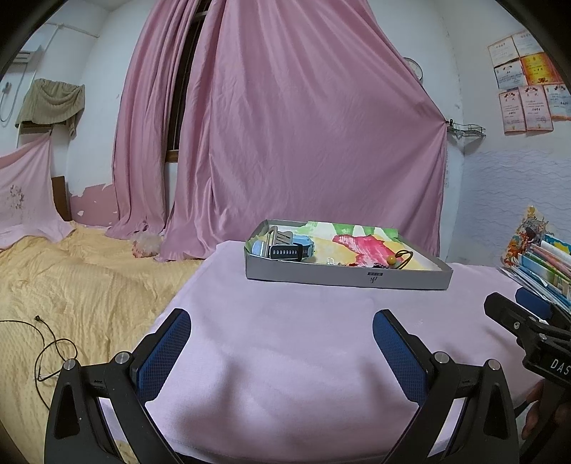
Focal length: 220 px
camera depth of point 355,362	169 millimetres.
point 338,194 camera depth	1107 millimetres.
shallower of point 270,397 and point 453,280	Point 270,397.
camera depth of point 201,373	144 millimetres.
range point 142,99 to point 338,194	1488 millimetres.
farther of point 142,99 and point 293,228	Point 142,99.
